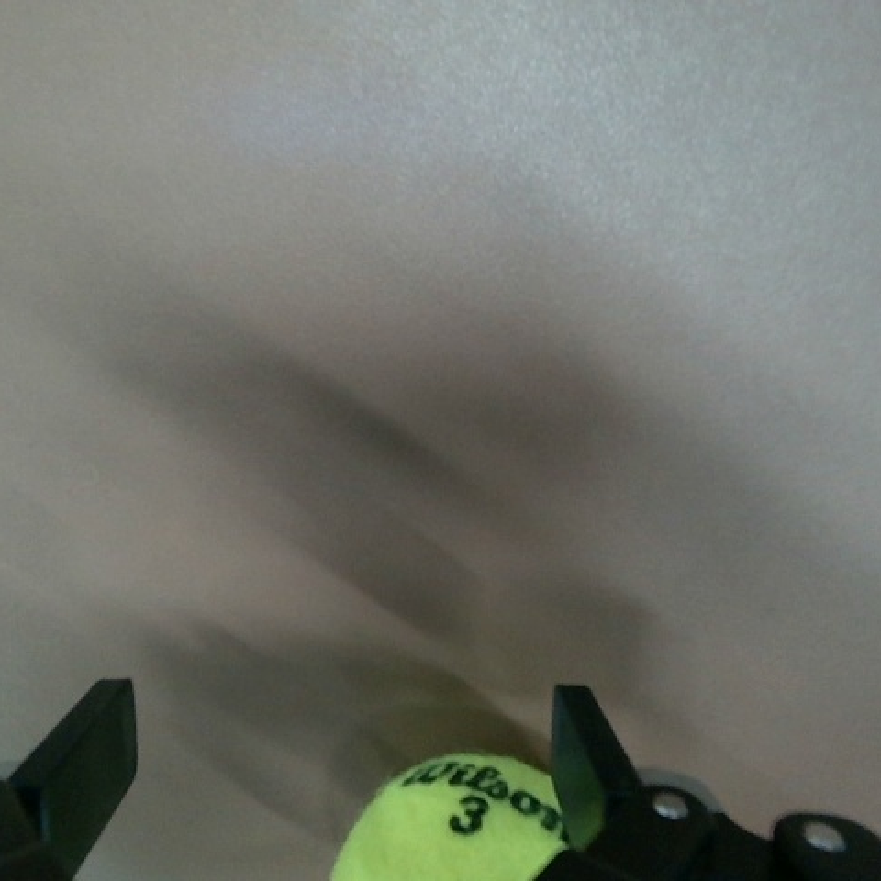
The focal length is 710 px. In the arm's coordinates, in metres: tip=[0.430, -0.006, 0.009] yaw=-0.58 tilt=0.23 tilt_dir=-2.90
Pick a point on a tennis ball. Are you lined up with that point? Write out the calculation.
Tennis ball: pixel (452, 830)
Where the gripper would land: (360, 673)
Gap right in the picture: about 0.025 m
Gap up in the picture: about -0.016 m
Picture right, in the arm's axes = (cos(yaw), sin(yaw)) = (cos(-0.58), sin(-0.58)) = (0.836, -0.548)
Picture up, in the arm's axes = (-sin(yaw), cos(yaw)) = (0.548, 0.836)
Move = gap right * picture right + gap up * picture up = 0.025 * (0.836, -0.548) + (-0.016) * (0.548, 0.836) = (0.012, -0.027) m
Target = tip + move = (0.430, -0.006) + (0.012, -0.027) = (0.442, -0.033) m
Distance to move = sqrt(0.012^2 + (-0.027)^2) = 0.030 m
Lined up (within 0.02 m)? 0.030 >= 0.02, so no
